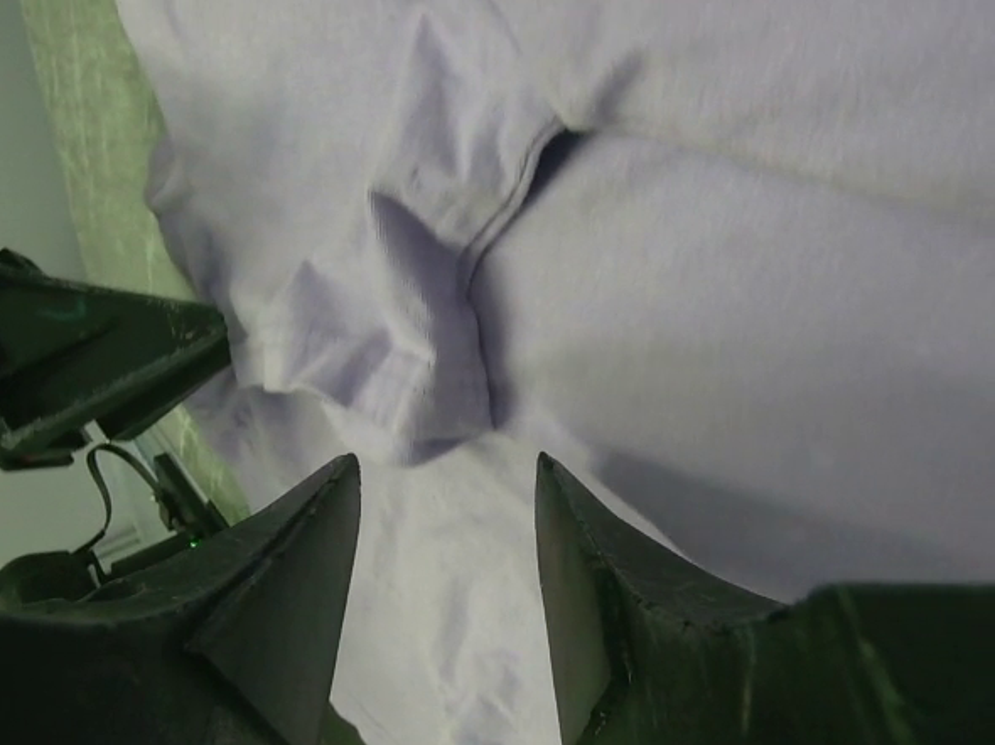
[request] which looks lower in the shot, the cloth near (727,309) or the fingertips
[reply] the fingertips
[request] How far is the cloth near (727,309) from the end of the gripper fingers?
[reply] 0.069 meters
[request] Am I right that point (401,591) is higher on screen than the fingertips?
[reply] no
